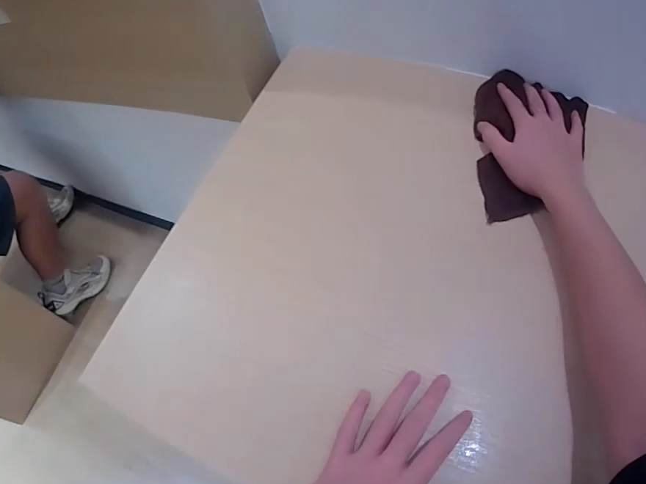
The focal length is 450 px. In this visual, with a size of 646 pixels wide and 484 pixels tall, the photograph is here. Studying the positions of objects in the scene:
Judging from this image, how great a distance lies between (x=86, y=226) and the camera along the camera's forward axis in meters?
1.443

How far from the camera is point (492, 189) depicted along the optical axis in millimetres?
408

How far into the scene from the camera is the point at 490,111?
0.438 m

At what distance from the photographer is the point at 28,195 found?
93.7 cm

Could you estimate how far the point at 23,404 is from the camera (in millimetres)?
1064

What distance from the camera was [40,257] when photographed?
1019 mm

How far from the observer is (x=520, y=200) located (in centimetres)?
39.9

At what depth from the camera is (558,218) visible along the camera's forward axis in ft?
1.123
